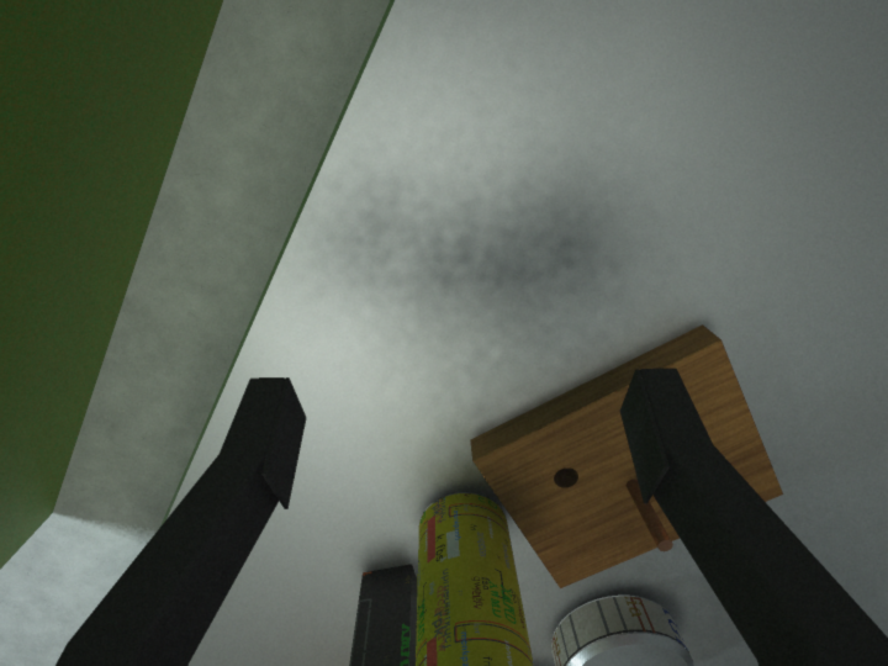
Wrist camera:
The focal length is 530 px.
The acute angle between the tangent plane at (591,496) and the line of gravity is 90 degrees.
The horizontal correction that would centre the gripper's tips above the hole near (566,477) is 5.1 inches.
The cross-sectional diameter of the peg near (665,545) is 0.3 inches.
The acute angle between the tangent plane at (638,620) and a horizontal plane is 90 degrees.
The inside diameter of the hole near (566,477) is 0.5 inches.
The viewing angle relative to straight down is 23 degrees.
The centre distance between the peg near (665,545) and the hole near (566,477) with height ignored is 1.5 inches.
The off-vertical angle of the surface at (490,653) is 0 degrees.
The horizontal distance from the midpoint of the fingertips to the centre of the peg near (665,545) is 6.1 inches.
